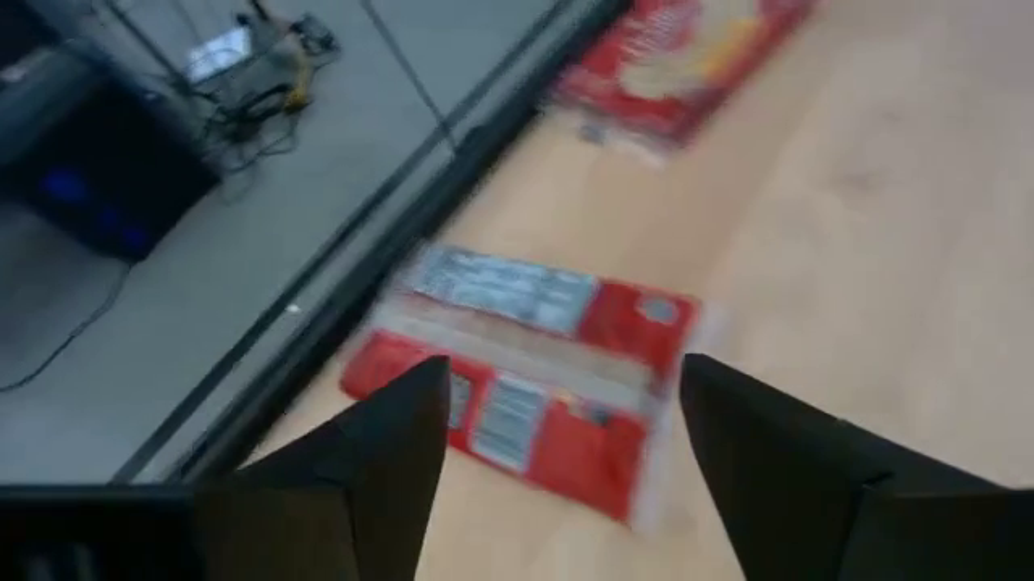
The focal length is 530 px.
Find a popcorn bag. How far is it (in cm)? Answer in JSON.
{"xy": [561, 339], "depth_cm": 24.7}
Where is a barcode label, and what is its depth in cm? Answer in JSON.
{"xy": [514, 405], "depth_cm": 23.6}
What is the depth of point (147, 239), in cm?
202.6
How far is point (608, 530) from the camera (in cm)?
20.8
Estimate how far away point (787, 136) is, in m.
0.29
